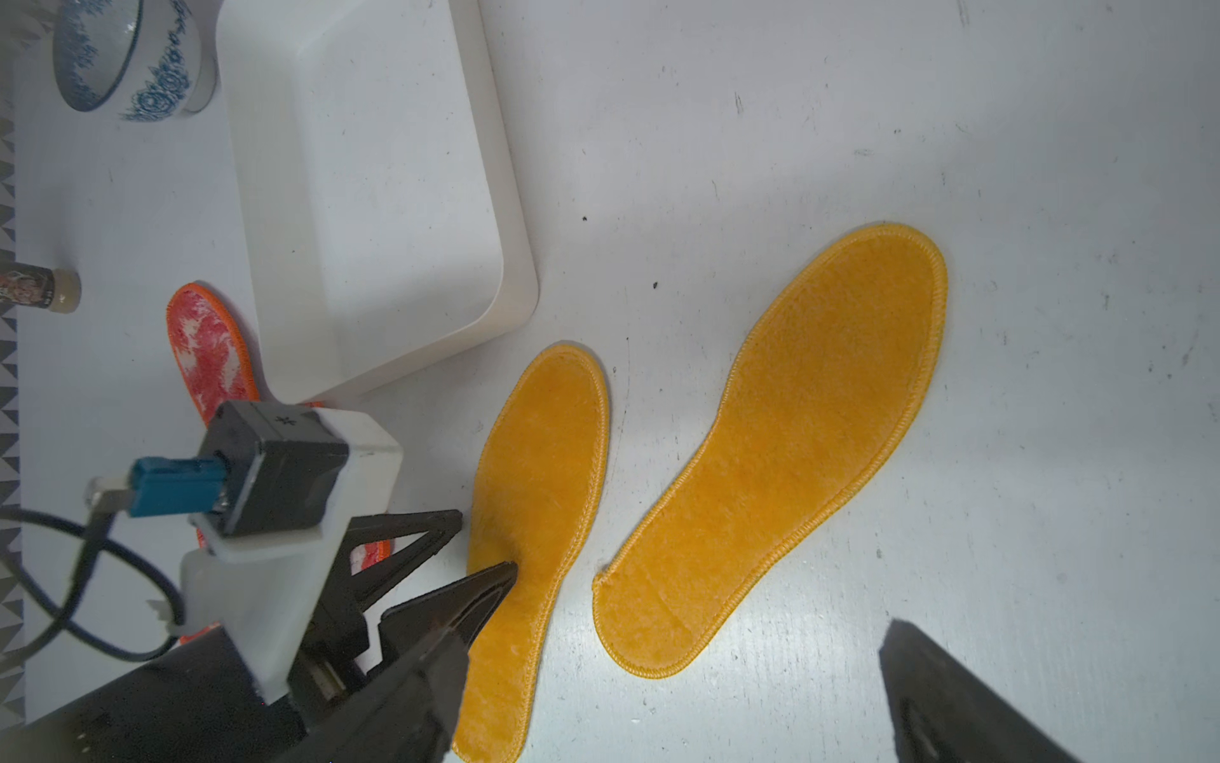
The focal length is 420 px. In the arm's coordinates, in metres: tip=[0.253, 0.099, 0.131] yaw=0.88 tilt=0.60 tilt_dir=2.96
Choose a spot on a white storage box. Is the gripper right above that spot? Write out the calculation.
White storage box: pixel (371, 198)
Spot straight below the gripper: (718, 522)
Error right in the image: about -0.237 m
Error up in the image: about 0.188 m
Image right, in the arm's axes = (cos(yaw), sin(yaw)) = (cos(0.88), sin(0.88)) = (0.637, 0.771)
Image up, in the arm's axes = (-sin(yaw), cos(yaw)) = (-0.771, 0.637)
Move = error right * image right + error up * image up = -0.237 * (0.637, 0.771) + 0.188 * (-0.771, 0.637) = (-0.296, -0.063) m
Goal = tip + move = (0.253, 0.099) + (-0.296, -0.063) = (-0.043, 0.036) m
Length of the move = sqrt((-0.296)^2 + (-0.063)^2) = 0.303 m
Lined up (within 0.02 m)? 0.303 >= 0.02, so no
